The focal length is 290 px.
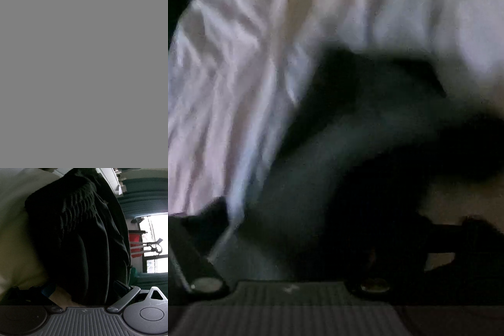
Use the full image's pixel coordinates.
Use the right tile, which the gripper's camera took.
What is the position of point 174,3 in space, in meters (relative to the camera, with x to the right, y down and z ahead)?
(-0.691, -0.712, 0.959)

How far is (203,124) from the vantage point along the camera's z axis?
37.4cm

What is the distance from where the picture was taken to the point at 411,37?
203 mm

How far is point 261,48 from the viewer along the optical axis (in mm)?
319

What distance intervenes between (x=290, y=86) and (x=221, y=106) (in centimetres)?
13.0

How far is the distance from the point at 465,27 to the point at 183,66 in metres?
0.475

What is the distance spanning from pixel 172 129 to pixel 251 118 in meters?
0.227

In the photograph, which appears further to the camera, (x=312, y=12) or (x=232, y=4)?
(x=232, y=4)

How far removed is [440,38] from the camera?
0.186m

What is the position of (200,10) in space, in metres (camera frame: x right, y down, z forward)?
(-0.270, -0.319, 0.476)

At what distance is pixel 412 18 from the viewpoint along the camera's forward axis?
0.205 m

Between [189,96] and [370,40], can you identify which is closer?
[370,40]

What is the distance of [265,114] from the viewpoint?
0.932 feet

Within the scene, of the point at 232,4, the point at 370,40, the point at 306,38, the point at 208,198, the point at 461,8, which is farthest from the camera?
the point at 232,4

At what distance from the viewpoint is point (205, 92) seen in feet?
1.287

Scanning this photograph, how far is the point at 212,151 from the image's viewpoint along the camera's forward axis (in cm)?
34.3

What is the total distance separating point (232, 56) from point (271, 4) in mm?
94
